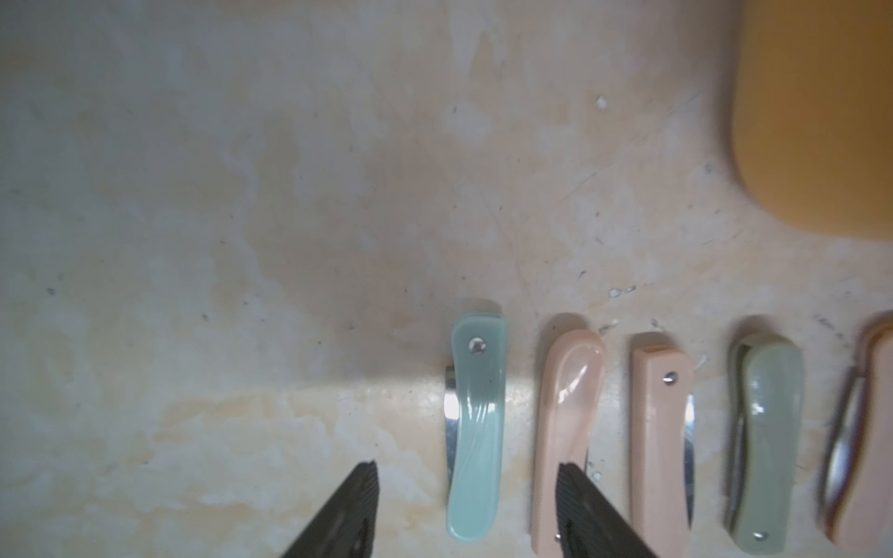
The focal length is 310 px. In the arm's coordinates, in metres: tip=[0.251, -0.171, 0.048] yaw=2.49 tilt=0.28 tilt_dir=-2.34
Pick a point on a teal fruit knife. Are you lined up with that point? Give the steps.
Teal fruit knife: pixel (476, 435)
Where the gripper would land: (449, 401)
Error right in the image ≈ 0.012 m
Error up in the image ≈ -0.015 m
Image right, in the arm's axes = (cos(yaw), sin(yaw)) = (cos(2.49), sin(2.49)) = (-0.795, 0.606)
Image up, in the arm's axes = (-sin(yaw), cos(yaw)) = (-0.606, -0.795)
Move = error right * image right + error up * image up = 0.012 * (-0.795, 0.606) + (-0.015) * (-0.606, -0.795) = (0.000, 0.019) m
Target = tip + move = (0.251, -0.171) + (0.000, 0.019) = (0.251, -0.152) m
Length of the move = sqrt(0.000^2 + 0.019^2) = 0.019 m
Lined up (within 0.02 m)? 0.019 < 0.02, so yes
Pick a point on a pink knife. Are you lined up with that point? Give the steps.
Pink knife: pixel (564, 409)
Where the gripper would land: (449, 401)
Error right in the image ≈ 0.045 m
Error up in the image ≈ -0.002 m
Image right, in the arm's axes = (cos(yaw), sin(yaw)) = (cos(2.49), sin(2.49)) = (-0.795, 0.606)
Image up, in the arm's axes = (-sin(yaw), cos(yaw)) = (-0.606, -0.795)
Move = error right * image right + error up * image up = 0.045 * (-0.795, 0.606) + (-0.002) * (-0.606, -0.795) = (-0.035, 0.029) m
Target = tip + move = (0.251, -0.171) + (-0.035, 0.029) = (0.216, -0.142) m
Length of the move = sqrt((-0.035)^2 + 0.029^2) = 0.045 m
Lined up (within 0.02 m)? 0.045 >= 0.02, so no
